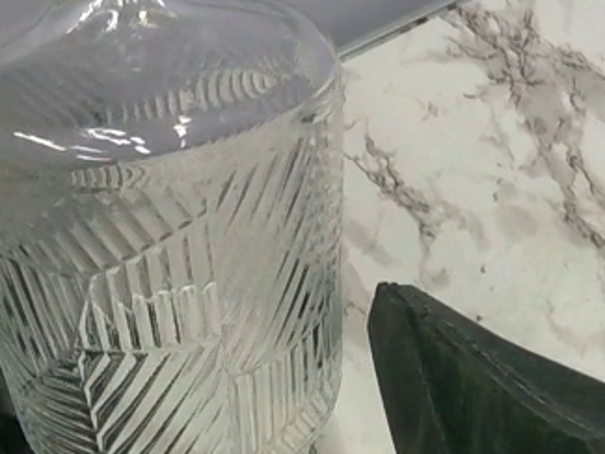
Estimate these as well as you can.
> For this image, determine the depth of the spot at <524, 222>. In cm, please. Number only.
47.0
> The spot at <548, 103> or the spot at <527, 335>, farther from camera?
spot at <548, 103>
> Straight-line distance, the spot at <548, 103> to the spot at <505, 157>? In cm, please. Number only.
5.3
